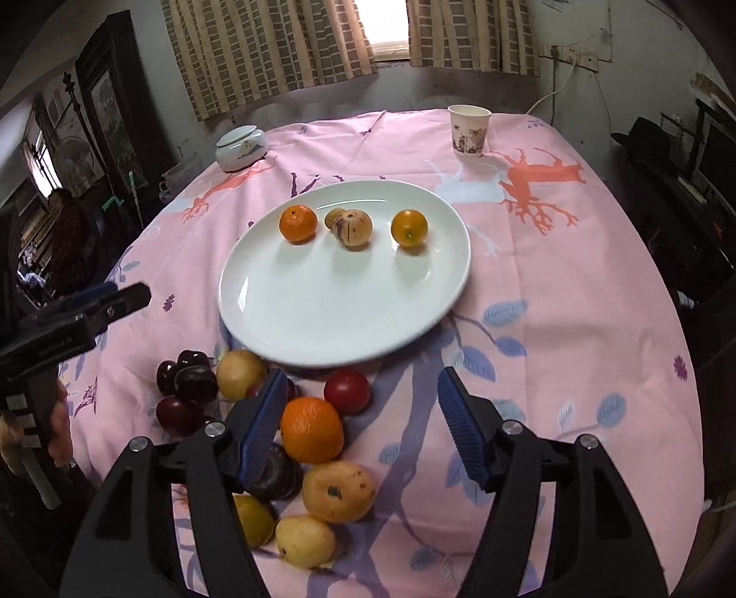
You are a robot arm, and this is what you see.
The camera sees the small brown fruit located at (332,217) at a depth of 30.8 centimeters.
The distance from the camera to the spot at pixel (568,437) comes out to 14.3 centimeters.
Relative to the camera, the spot at pixel (504,192) sits at a depth of 32.1 centimeters.
The z-distance from the camera to the spot at pixel (351,513) is 13.2 centimeters.
The scene depth at the spot at pixel (332,255) is 30.1 centimeters.
Looking through the camera, the spot at pixel (395,177) is about 39.7 centimeters away.
